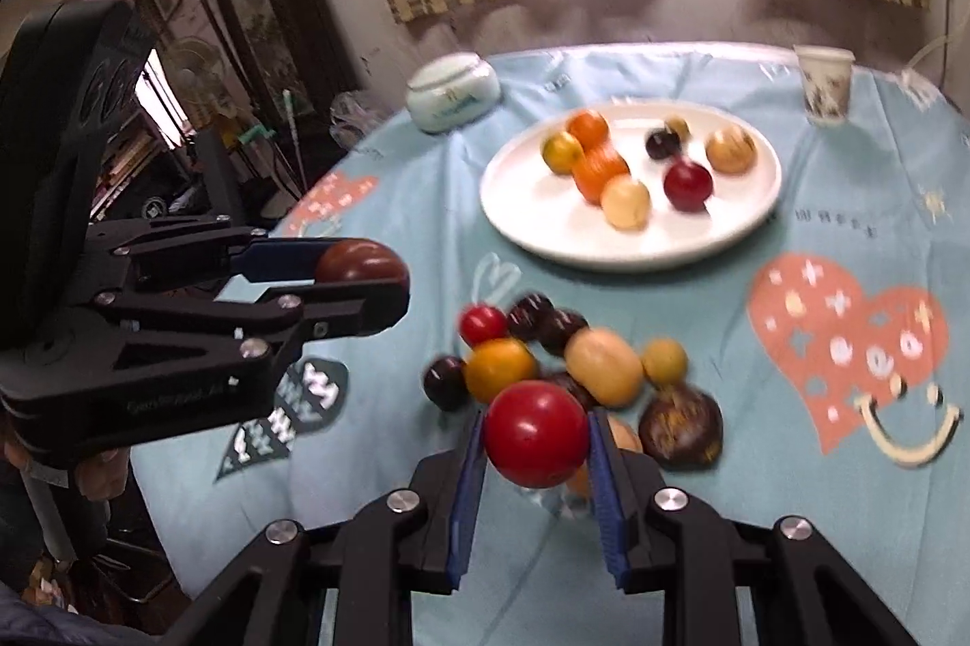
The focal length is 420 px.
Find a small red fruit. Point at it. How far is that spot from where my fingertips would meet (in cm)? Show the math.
Where the fingertips would meet: at (542, 430), depth: about 12.9 cm
Small red fruit: at (481, 323), depth: about 26.8 cm
Forward = object depth - fingertip depth = 26.8 - 12.9 = 13.9 cm
Right of the fingertips: about -3.8 cm
Down from the fingertips: about -3.1 cm
Total distance = sqrt(forward^2 + right^2 + down^2) = sqrt(13.9^2 + (-3.8)^2 + (-3.1)^2) = 14.7 cm
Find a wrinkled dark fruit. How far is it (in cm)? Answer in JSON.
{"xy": [682, 419], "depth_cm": 19.3}
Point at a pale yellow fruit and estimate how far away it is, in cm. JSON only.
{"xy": [625, 197], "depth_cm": 29.0}
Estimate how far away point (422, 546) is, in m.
0.066
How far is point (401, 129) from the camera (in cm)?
57.7
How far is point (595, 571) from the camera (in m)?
0.176
